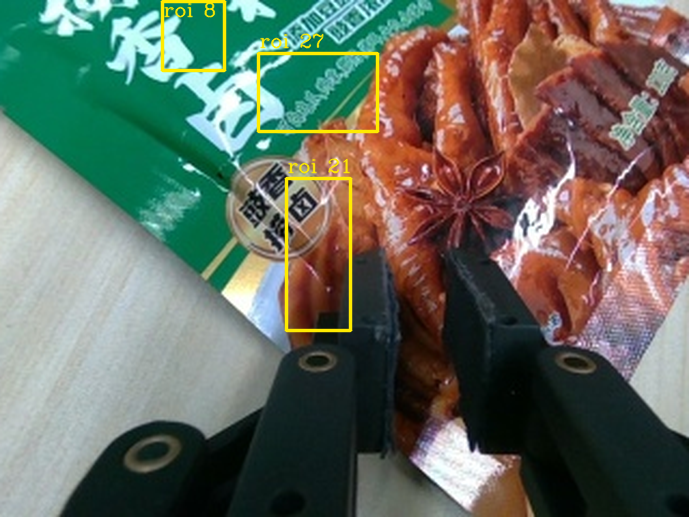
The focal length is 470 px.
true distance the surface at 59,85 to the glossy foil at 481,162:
11.0 cm
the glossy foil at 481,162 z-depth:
12.0 cm
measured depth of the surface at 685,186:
12.6 cm
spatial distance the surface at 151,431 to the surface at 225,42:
10.4 cm
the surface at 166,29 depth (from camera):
12.9 cm
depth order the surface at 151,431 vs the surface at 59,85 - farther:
The surface at 59,85
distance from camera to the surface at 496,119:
12.4 cm
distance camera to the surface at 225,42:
12.8 cm
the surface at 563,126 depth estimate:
12.4 cm
